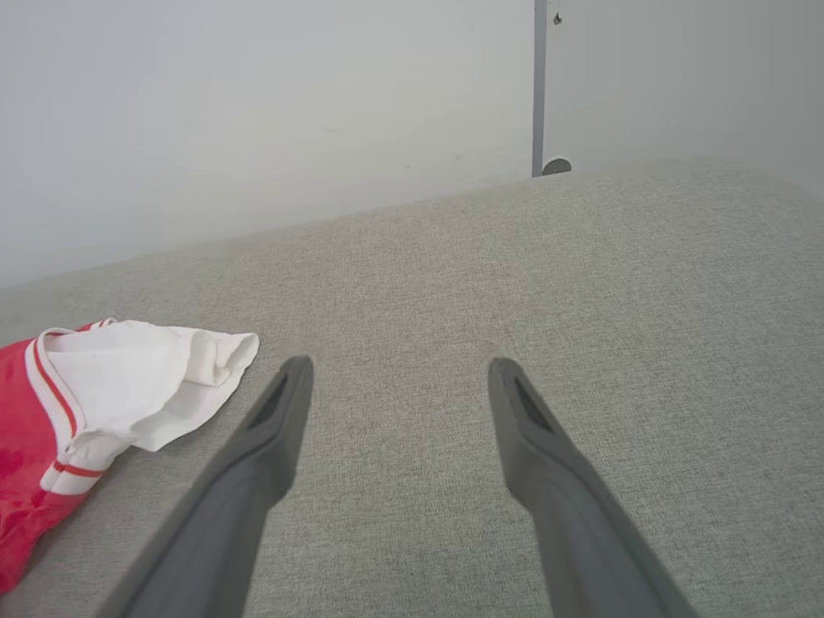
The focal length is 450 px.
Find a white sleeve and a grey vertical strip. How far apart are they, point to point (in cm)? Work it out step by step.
White sleeve: pixel (152, 376), depth ≈ 26.3 cm
Grey vertical strip: pixel (537, 132), depth ≈ 60.1 cm
Difference across the image ≈ 42.3 cm
Depth difference = 60.1 − 26.3 = 33.8 cm
Distance = √(difference across the image² + depth difference²) = √(42.3² + 33.8²) = 54.1 cm
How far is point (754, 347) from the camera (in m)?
0.236
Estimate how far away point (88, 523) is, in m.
0.223
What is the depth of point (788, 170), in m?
0.700
